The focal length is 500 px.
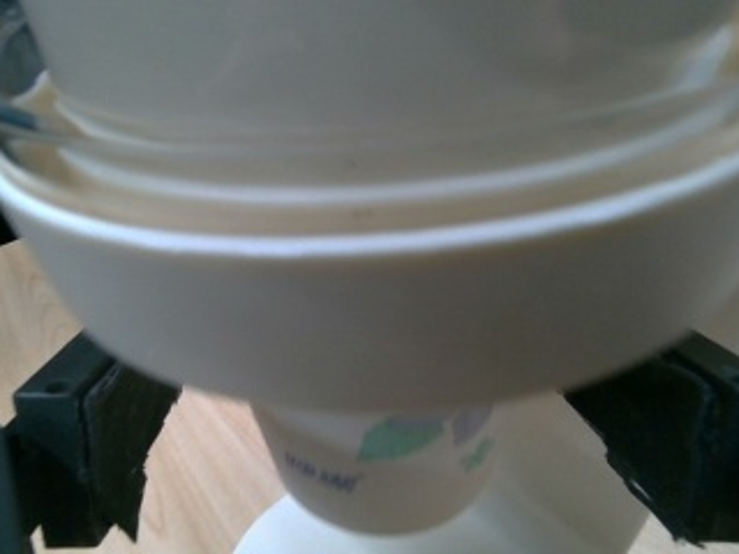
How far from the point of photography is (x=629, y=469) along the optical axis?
0.261 ft

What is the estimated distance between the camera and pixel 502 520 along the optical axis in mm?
183

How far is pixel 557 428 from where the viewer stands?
0.147 m

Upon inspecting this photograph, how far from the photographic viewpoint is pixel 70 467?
0.207 ft

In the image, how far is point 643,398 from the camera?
77 mm

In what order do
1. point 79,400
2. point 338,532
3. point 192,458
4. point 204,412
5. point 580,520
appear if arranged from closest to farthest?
1. point 79,400
2. point 580,520
3. point 338,532
4. point 192,458
5. point 204,412

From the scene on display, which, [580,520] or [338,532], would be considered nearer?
[580,520]

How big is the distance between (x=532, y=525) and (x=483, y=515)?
21 millimetres

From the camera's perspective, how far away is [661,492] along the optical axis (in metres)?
0.075

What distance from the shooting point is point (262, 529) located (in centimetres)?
19.4

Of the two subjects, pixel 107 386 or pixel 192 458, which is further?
pixel 192 458

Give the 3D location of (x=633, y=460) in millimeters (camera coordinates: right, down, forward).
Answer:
(39, 28, 79)

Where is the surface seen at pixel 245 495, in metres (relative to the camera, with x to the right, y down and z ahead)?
(-0.055, 0.096, 0.217)

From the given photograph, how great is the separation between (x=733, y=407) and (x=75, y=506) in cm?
8.7

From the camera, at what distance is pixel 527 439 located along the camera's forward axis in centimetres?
15.9

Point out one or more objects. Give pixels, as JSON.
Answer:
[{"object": "lowest paper cup", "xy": [379, 474]}]
